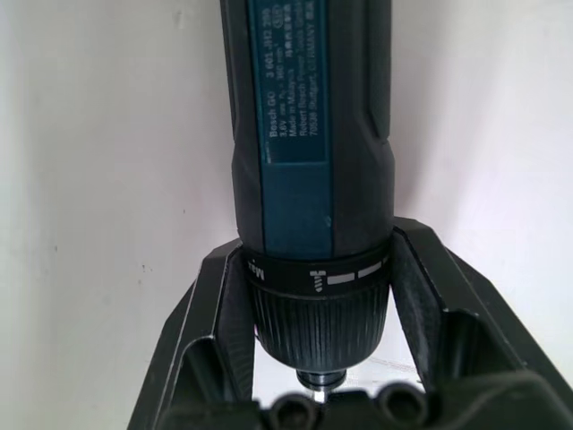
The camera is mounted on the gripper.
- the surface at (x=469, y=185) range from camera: 10.7 centimetres
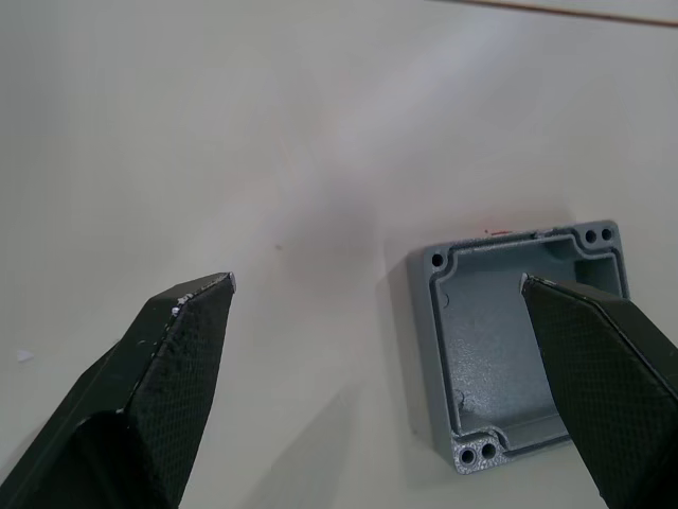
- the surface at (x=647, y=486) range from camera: 6.2 centimetres
